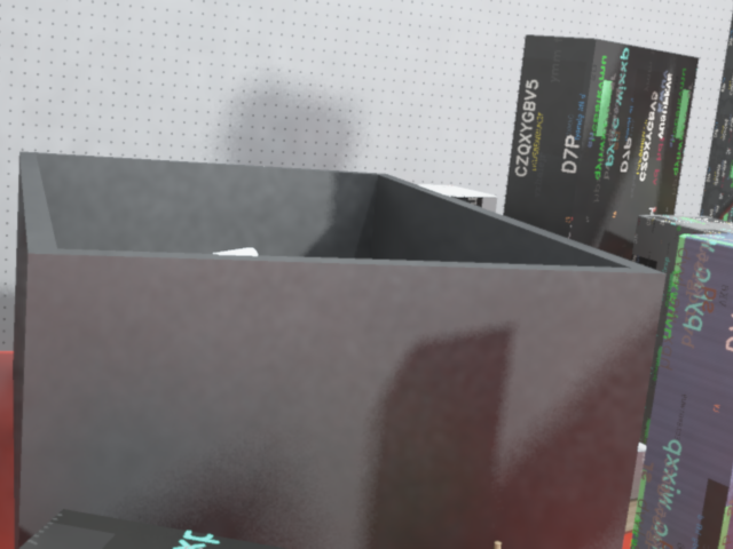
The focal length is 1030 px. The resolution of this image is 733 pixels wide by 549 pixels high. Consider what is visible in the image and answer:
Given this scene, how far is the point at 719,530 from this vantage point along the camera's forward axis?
0.385m

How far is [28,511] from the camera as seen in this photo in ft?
1.410

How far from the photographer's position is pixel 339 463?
1.551ft

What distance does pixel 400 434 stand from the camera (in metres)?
0.480

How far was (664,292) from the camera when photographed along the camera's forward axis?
0.705 meters

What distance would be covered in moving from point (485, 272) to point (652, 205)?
1.233 ft

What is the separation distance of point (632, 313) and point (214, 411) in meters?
0.209

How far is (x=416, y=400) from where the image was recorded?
0.479m

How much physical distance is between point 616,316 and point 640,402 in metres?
0.049

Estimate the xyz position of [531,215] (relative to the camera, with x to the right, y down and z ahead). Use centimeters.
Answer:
(11.5, -4.1, 71.9)

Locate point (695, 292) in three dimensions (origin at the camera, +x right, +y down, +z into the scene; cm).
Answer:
(12.3, 0.7, 38.9)

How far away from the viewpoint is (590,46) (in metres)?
0.681

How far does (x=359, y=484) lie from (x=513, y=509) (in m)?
0.084

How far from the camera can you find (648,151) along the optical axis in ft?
2.565

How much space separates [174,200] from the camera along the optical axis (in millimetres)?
811

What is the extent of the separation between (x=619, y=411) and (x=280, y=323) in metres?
0.184

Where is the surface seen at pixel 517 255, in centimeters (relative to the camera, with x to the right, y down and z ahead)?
(9.2, -1.1, 62.8)
